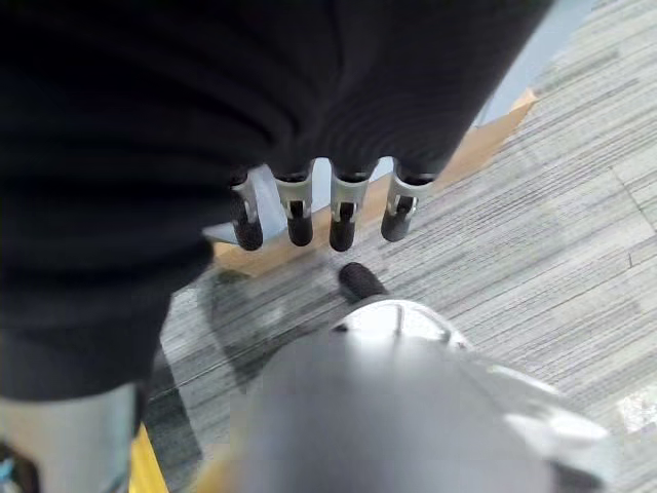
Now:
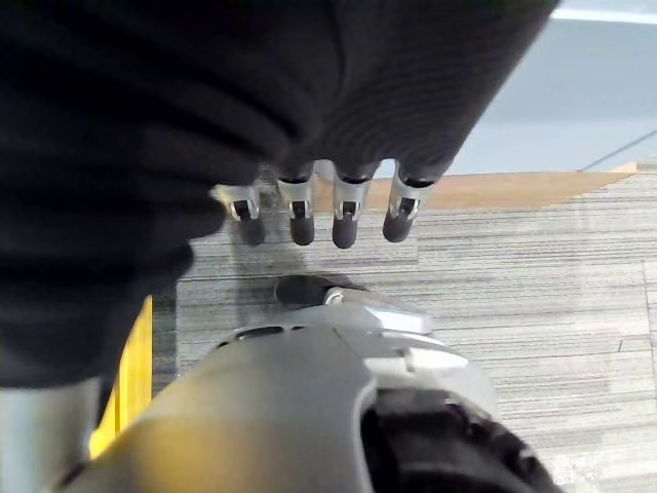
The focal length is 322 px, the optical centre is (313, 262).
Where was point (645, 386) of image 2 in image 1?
out of view
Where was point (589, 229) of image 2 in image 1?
[540, 162]
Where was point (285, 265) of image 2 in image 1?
[267, 328]
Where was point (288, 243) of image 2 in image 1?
[261, 306]
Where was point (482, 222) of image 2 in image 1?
[430, 204]
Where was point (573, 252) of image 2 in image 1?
[534, 191]
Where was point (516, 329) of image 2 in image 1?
[514, 291]
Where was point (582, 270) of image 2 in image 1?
[552, 205]
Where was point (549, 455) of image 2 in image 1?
[611, 404]
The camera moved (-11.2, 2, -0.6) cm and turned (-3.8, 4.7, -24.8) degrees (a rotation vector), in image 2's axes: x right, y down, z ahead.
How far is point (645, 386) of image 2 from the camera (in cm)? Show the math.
In image 1: out of view, so can't triangulate
Depth ~ 55.5 cm
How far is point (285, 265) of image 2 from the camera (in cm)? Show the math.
In image 1: (267, 328)
Lens distortion: small
Corrected for the turn = (267, 328) rotated by (3.8, -4.7, 24.8) degrees = (222, 276)
Disparity in x = 222 - 285 = -63 px
Pixels from centre = 222 - 313 = -91 px
Depth = (focal length * move right - pixels from centre * move ahead) / disparity = (322 * (-11.2) - (-91) * (-0.6)) / (-63) = (-3606.4 - 54.6) / (-63) = -3661 / (-63) = 58.1 cm
